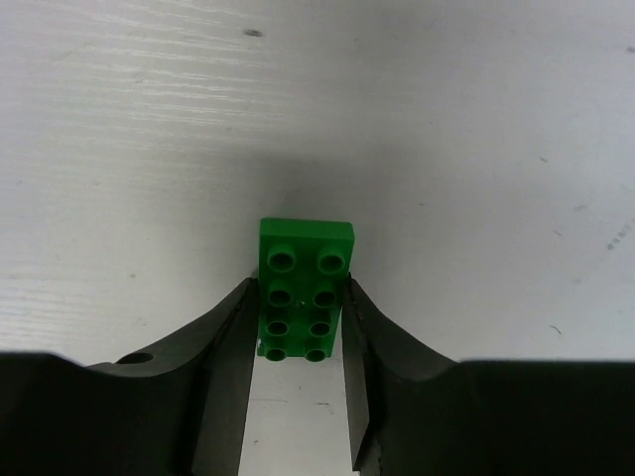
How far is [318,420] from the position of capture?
21.4 cm

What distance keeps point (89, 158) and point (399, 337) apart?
4.07 inches

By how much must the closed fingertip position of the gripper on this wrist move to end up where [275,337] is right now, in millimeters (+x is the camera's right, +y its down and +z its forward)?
(-10, 20, 0)

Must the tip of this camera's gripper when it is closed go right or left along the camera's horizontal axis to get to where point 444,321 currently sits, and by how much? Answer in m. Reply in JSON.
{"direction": "right", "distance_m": 0.061}

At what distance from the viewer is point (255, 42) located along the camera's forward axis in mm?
99

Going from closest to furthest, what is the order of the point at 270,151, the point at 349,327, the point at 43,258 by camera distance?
the point at 349,327 < the point at 270,151 < the point at 43,258

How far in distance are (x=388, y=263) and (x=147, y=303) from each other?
0.096 m

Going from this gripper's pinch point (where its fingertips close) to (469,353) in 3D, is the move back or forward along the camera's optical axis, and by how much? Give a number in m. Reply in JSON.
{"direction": "forward", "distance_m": 0.032}

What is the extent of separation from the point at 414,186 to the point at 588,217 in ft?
0.216

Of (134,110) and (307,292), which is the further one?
(307,292)

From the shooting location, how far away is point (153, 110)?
0.108 m

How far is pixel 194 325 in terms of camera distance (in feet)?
0.315

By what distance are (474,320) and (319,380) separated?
7.8 centimetres

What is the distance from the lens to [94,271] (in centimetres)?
14.3

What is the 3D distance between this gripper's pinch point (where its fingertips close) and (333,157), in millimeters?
54

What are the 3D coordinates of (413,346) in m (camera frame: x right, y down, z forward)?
(0.021, 0.022, 0.084)

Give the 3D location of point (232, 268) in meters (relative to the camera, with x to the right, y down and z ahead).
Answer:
(-0.032, 0.009, 0.145)

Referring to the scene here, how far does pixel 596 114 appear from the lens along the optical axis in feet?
0.372

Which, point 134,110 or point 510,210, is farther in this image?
point 510,210

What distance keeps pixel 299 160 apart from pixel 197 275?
0.199 ft

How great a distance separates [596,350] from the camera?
184 millimetres

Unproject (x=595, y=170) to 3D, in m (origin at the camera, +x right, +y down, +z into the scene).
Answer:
(0.090, -0.024, 0.125)

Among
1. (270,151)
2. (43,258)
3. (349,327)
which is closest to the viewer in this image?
(349,327)

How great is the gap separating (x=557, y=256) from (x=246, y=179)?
0.389 feet

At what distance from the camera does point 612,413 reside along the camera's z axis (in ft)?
0.102

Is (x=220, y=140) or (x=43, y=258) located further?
(x=43, y=258)

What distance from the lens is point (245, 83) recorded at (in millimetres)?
105
